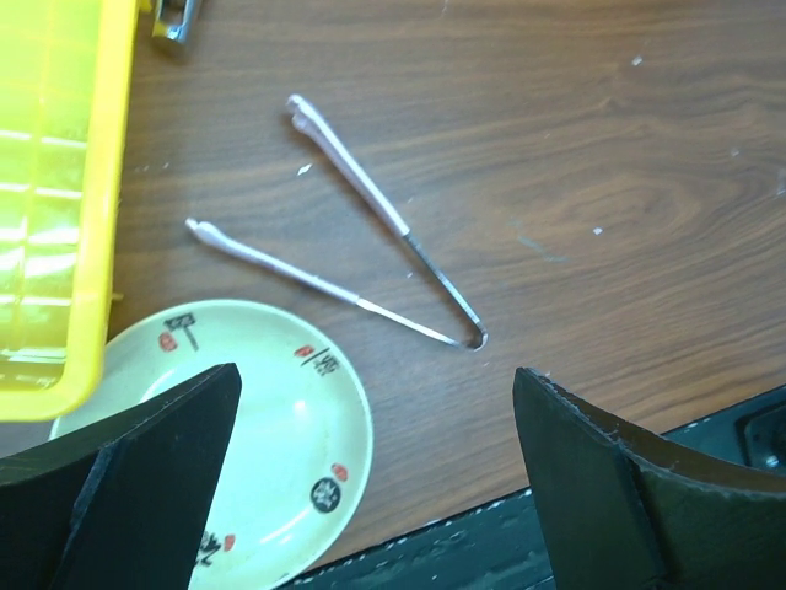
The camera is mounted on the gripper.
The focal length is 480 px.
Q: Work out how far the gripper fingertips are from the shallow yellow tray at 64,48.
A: Roughly 9.3 inches.
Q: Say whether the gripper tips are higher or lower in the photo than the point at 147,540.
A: Higher.
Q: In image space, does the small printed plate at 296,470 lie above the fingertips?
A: No.
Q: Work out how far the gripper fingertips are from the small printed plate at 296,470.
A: Roughly 5.6 inches.
